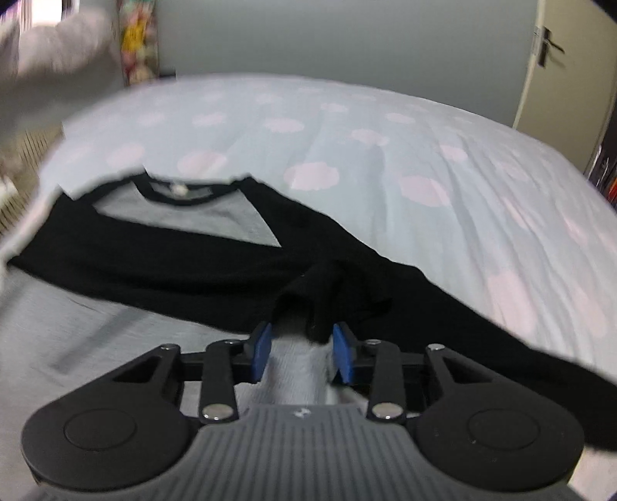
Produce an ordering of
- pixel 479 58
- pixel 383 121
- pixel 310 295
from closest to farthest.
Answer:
pixel 310 295 < pixel 383 121 < pixel 479 58

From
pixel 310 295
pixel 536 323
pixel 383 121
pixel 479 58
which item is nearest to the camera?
pixel 310 295

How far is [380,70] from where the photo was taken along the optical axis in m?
1.194

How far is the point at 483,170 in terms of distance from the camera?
392 millimetres

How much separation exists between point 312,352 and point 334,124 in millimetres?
415

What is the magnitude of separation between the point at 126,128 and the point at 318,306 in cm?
55.3

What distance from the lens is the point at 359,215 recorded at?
0.281 metres

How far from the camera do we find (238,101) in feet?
1.811

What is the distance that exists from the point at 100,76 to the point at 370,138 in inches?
67.98

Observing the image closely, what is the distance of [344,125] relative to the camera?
18.32 inches

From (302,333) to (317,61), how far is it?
151.3 centimetres

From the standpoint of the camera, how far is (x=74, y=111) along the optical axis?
3.503 feet

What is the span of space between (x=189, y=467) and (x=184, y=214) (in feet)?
0.847

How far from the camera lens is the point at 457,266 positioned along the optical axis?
0.785 feet

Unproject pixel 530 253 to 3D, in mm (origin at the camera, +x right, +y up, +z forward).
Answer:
(260, 10, 257)

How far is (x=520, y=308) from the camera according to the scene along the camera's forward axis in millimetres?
206

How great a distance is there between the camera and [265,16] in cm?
110.5

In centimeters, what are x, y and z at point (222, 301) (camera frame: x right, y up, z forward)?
(-5.5, -2.7, 19.2)

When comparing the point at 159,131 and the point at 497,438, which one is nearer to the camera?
the point at 497,438

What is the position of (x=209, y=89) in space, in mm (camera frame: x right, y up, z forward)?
(-254, 469, 661)

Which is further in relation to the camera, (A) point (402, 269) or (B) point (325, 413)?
(A) point (402, 269)

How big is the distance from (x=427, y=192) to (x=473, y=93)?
1315 mm

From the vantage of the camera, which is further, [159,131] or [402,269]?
[159,131]
